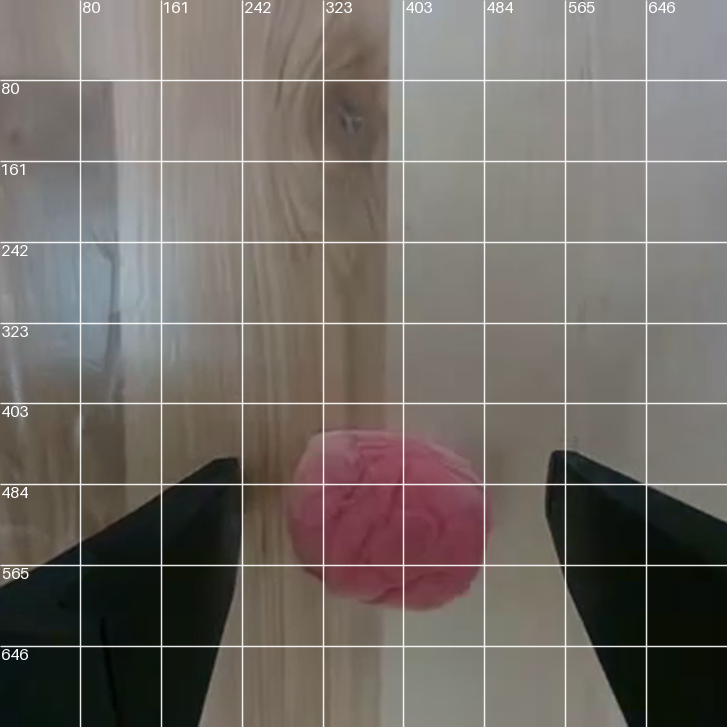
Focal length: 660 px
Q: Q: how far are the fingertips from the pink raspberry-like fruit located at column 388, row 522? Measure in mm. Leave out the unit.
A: 16
